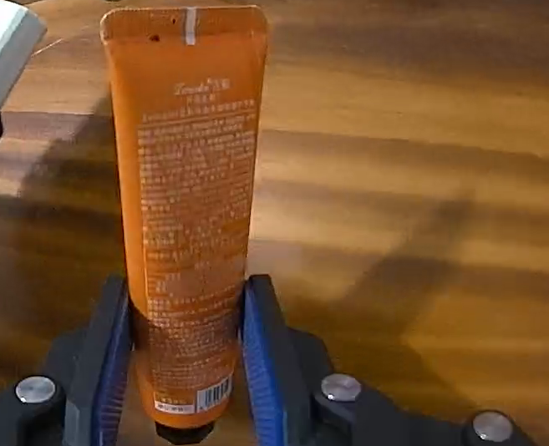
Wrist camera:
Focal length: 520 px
Operator: Which one is farther, camera-wise: the spot at (x=139, y=178) or the spot at (x=508, y=286)?
Robot: the spot at (x=508, y=286)
Operator: Distance from camera: which is greater, the spot at (x=206, y=312) or the spot at (x=410, y=386)?
Robot: the spot at (x=410, y=386)
Operator: What's the depth to the spot at (x=48, y=205)?
Robot: roughly 19.7 centimetres
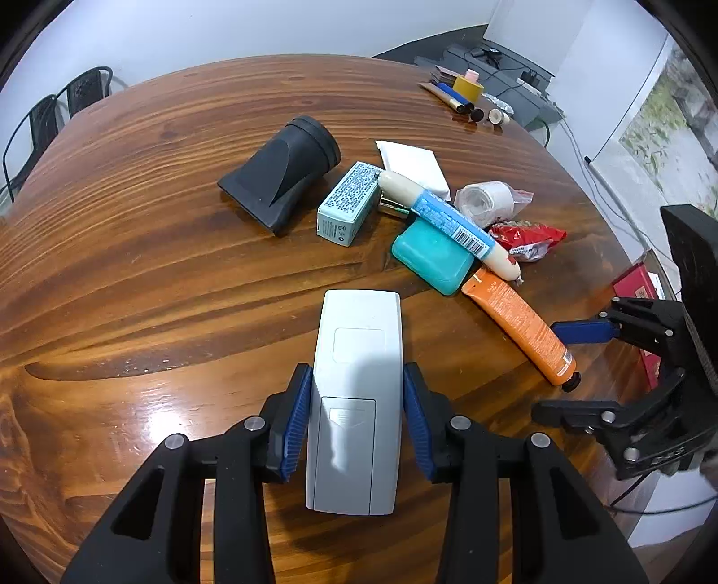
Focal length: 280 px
Operator: Which one is farther, camera-wise: the spot at (x=532, y=179) or the spot at (x=353, y=134)?
Robot: the spot at (x=532, y=179)
Operator: Distance from camera: which is greater, the spot at (x=310, y=432) or the spot at (x=295, y=148)?
Robot: the spot at (x=295, y=148)
Operator: What's the depth to the spot at (x=339, y=226)?
Robot: roughly 16.2 centimetres
